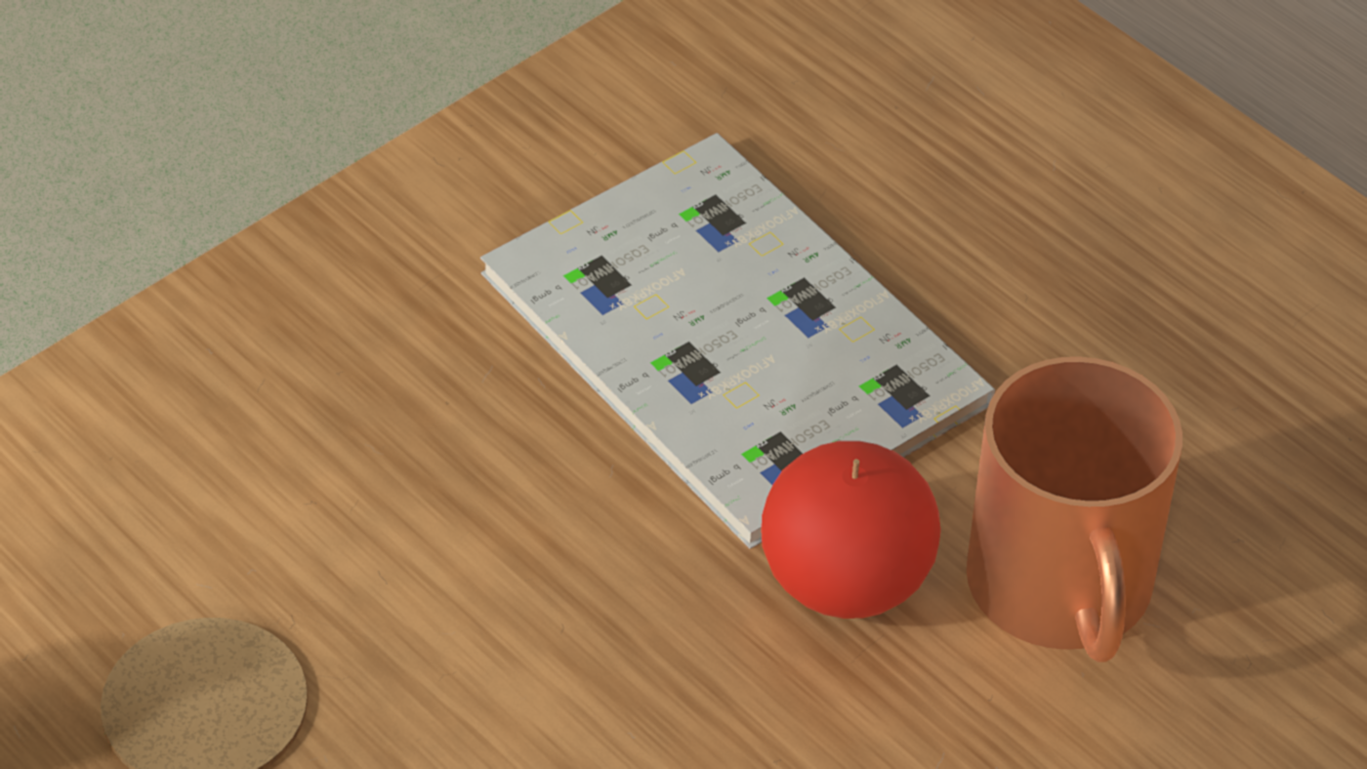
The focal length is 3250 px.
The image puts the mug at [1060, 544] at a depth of 4.5 ft.
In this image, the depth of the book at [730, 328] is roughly 5.0 ft.
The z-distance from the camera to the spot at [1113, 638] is 4.5 ft.
